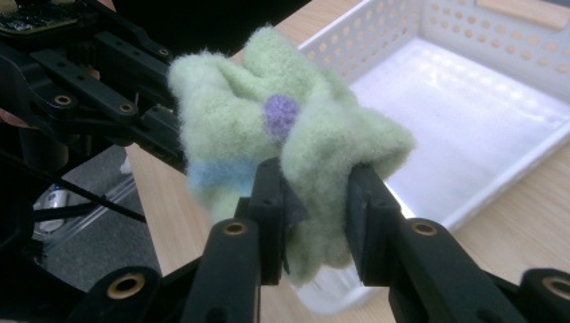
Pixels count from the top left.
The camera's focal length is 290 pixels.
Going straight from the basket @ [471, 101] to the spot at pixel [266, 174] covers 27.8 centimetres.
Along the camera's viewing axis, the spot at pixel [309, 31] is 43.4 centimetres out.
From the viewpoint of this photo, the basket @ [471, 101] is 28.1 centimetres away.
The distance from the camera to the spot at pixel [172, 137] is 13.5 centimetres.
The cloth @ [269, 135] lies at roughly 9.2 centimetres from the camera.
